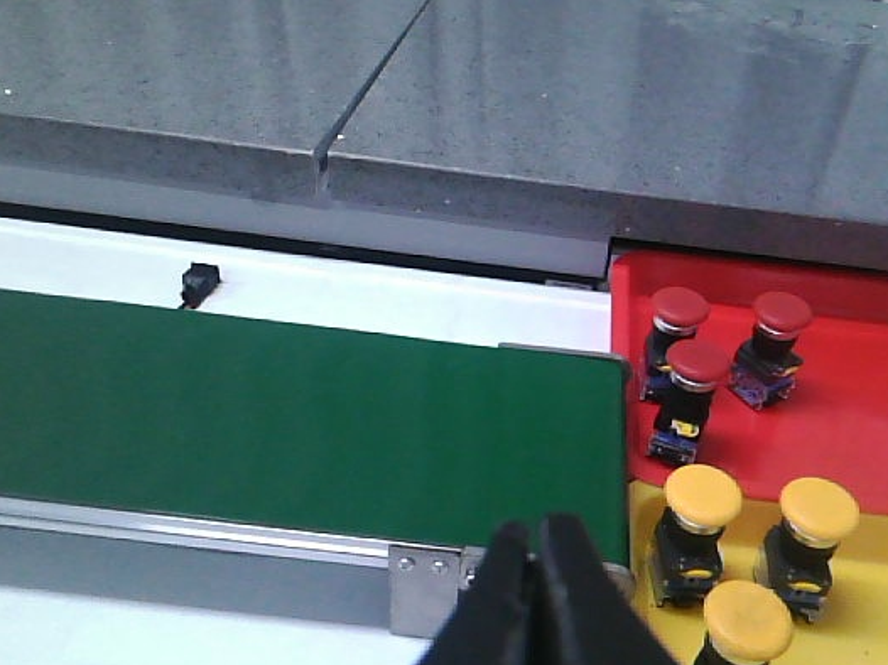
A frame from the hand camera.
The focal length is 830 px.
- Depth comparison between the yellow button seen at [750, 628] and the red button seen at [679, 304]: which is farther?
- the red button
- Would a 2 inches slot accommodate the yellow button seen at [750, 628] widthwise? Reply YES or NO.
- YES
